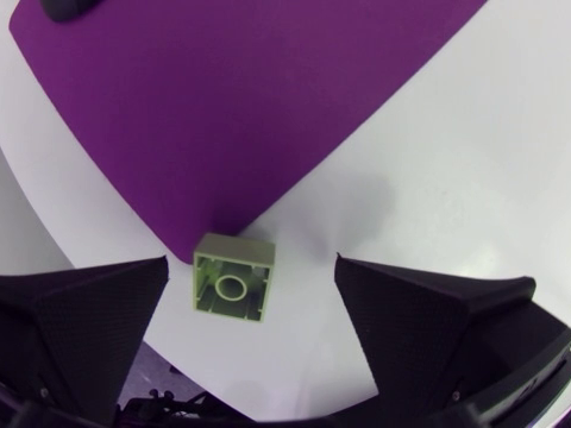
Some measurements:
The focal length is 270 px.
camera-to-purple mat @ <237, 96> distance: 10.3 centimeters
farther from camera (the point at <86, 238> vs the point at <411, 104>): The point at <86, 238>
the green brick @ <233, 283> camera range: 11.6 centimeters
